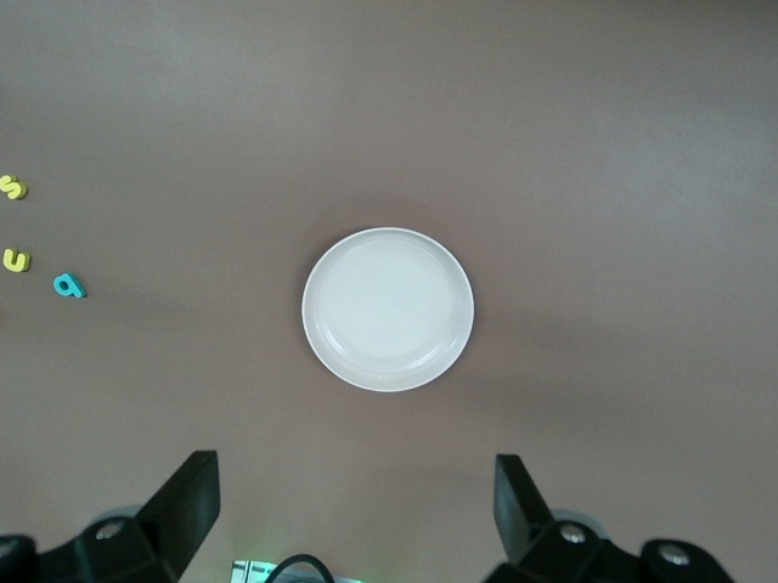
[request] how wide the beige plate at pixel (x=389, y=307) is in centimetres? Round it. Digits only.
[reply] 20
